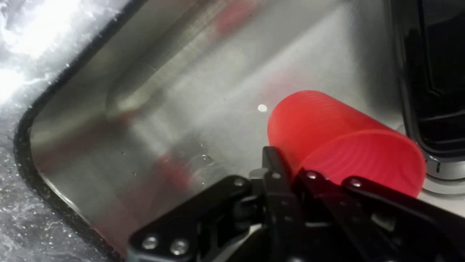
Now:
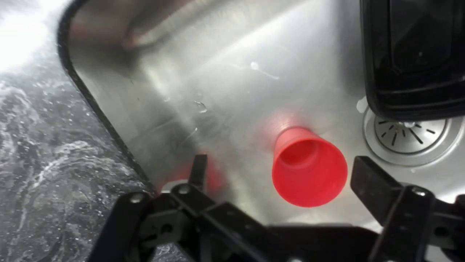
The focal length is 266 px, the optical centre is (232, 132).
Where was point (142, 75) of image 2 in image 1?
[135, 139]
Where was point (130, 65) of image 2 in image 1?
[118, 133]
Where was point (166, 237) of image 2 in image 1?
on the gripper
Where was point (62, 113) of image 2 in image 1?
[39, 237]
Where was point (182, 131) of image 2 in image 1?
[188, 190]
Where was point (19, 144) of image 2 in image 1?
out of view
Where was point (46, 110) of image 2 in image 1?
[20, 235]
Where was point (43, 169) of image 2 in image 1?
out of view
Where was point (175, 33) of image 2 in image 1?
[167, 87]
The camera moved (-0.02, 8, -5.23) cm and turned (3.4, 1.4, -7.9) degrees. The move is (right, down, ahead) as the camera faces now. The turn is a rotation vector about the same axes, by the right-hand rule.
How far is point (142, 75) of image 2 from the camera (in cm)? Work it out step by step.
In image 1: (135, 139)
Lens distortion: small
With the camera's turn undone = (135, 139) rotated by (-3.4, -1.4, 7.9) degrees = (126, 141)
Parallax in y = 141 - 75 = 66 px
Pixels from centre = 141 - 132 = 9 px
Depth = (focal length * move down - pixels from centre * move ahead) / parallax = (266 * 8 - 9 * (-5.23)) / 66 = (2128 - (-47.07)) / 66 = 2175.07 / 66 = 33.0 cm
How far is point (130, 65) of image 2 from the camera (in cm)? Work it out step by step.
In image 1: (118, 133)
Lens distortion: small
With the camera's turn undone = (118, 133) rotated by (-3.4, -1.4, 7.9) degrees = (110, 133)
Parallax in y = 133 - 65 = 68 px
Pixels from centre = 133 - 132 = 1 px
Depth = (focal length * move down - pixels from centre * move ahead) / parallax = (266 * 8 - 1 * (-5.23)) / 68 = (2128 - (-5.23)) / 68 = 2133.23 / 68 = 31.4 cm
